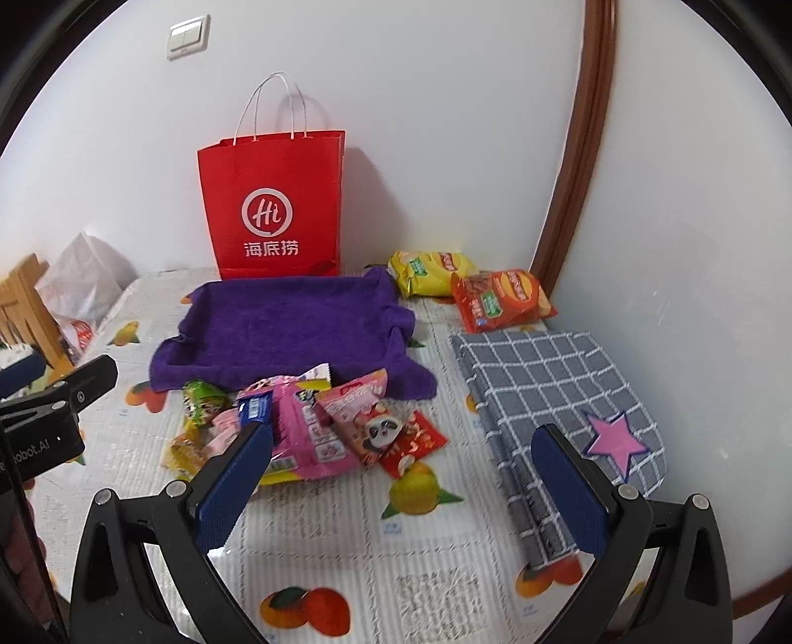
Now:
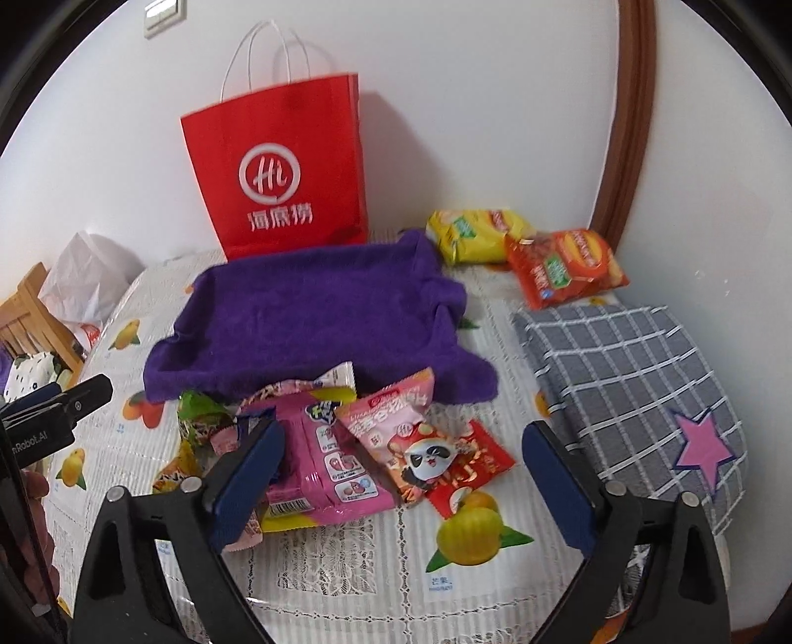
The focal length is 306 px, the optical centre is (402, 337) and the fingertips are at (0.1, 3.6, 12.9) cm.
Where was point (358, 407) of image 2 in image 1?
[332, 394]
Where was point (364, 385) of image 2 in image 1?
[336, 380]
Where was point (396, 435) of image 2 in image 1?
[359, 412]
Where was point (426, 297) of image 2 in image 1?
[384, 321]
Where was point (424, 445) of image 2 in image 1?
[379, 419]
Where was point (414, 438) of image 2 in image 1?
[372, 415]
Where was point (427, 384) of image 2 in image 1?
[382, 379]
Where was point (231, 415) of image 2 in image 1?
[232, 400]
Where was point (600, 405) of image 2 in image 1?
[516, 403]
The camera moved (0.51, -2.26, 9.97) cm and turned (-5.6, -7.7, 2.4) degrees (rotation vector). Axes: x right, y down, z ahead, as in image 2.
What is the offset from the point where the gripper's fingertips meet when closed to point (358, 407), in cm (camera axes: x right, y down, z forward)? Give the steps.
In image 1: (332, 394)
Lens distortion: small
Without the rotation = (332, 394) rotated by (5.6, 7.7, -2.4) degrees = (377, 365)
Shift in y = 365 - 407 = -42 px
Pixels from centre = 365 - 337 = 28 px
Depth = (focal length * move down - pixels from centre * move ahead) / shift = (306 * (-2.26) - 28 * 9.97) / (-42) = (-691.56 - 279.16) / (-42) = -970.72 / (-42) = 23.1 cm
Right of the camera = (x - centre x) * depth / focal length = (358 - 402) * 23.1 / 306 = -3.3 cm
Down from the camera = (y - centre y) * depth / focal length = (407 - 337) * 23.1 / 306 = 5.3 cm
From the fingertips = (right, down, depth) - fingertips = (-3.3, 5.3, 23.1) - (0.1, 3.6, 12.9) = (-3.4, 1.7, 10.2) cm
If I closed now, would that point be between the fingertips? no
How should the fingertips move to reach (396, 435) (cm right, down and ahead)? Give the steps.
In image 1: (359, 412)
Lens distortion: small
Without the rotation = (359, 412) rotated by (5.6, 7.7, -2.4) degrees = (403, 381)
Shift in y = 381 - 435 = -54 px
Pixels from centre = 381 - 337 = 44 px
Depth = (focal length * move down - pixels from centre * move ahead) / shift = (306 * (-2.26) - 44 * 9.97) / (-54) = (-691.56 - 438.68) / (-54) = -1130.24 / (-54) = 20.9 cm
Right of the camera ~ -0.4 cm
Down from the camera ~ 7.0 cm
From the fingertips = (right, down, depth) - fingertips = (-0.4, 7.0, 20.9) - (0.1, 3.6, 12.9) = (-0.5, 3.4, 8.0) cm
If I closed now, would that point be between the fingertips? no
